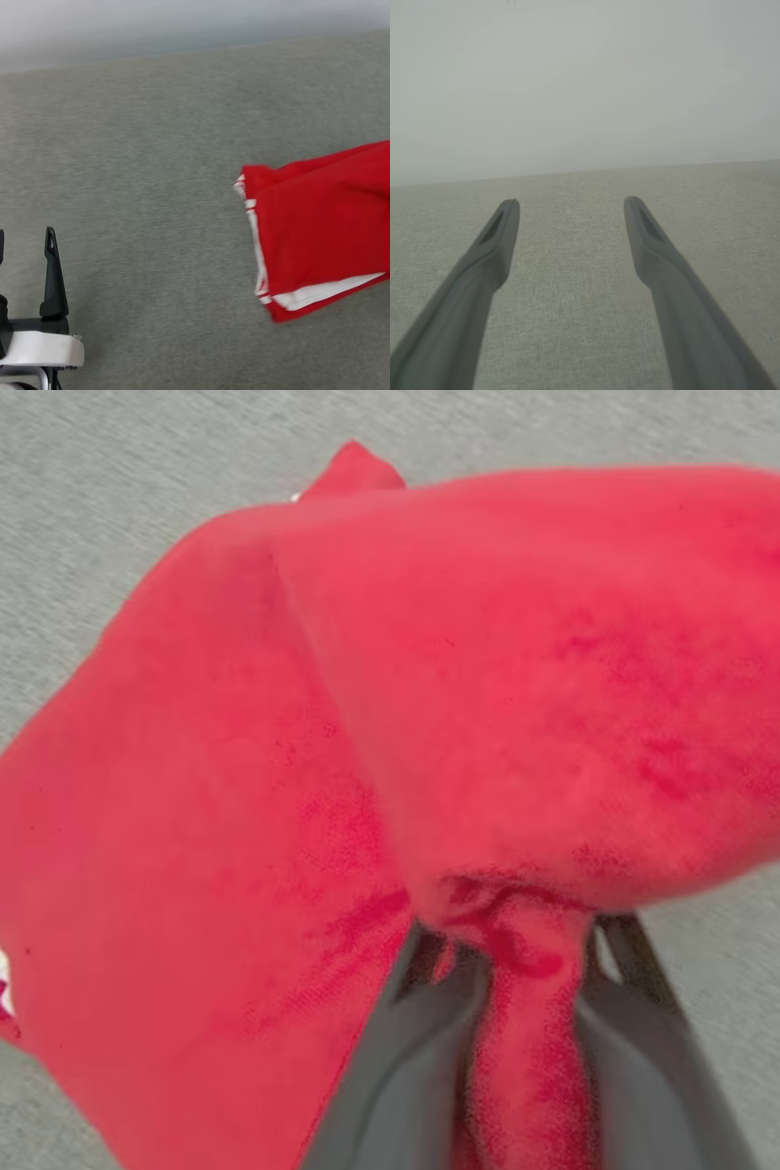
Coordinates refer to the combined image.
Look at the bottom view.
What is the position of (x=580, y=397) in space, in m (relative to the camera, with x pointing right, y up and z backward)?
(0.067, 0.133, -0.292)

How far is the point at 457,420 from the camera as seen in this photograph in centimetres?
29.1

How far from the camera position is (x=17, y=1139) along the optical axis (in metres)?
0.24

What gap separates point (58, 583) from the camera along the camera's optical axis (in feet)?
0.92

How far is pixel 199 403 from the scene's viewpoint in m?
0.30

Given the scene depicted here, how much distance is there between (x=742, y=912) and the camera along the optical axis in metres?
0.23

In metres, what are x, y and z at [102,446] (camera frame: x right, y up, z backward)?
(-0.093, 0.110, -0.296)

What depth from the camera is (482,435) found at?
0.942ft

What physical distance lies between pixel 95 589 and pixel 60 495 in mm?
38

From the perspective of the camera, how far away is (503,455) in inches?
11.18

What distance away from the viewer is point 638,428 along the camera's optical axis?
28.6 centimetres

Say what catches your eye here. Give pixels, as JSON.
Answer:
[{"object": "garment", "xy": [618, 664]}]
